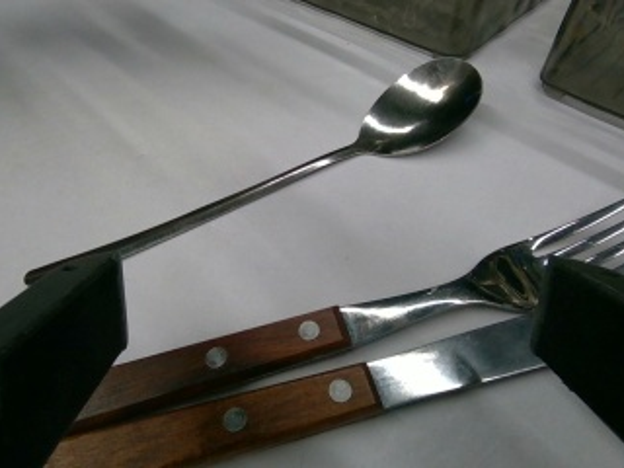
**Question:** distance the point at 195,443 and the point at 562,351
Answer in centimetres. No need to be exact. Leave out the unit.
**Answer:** 8

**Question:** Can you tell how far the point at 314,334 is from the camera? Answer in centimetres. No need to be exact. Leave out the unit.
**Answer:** 12

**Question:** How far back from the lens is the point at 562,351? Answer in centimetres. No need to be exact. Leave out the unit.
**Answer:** 8

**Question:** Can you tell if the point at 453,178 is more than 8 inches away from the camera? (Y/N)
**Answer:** N.

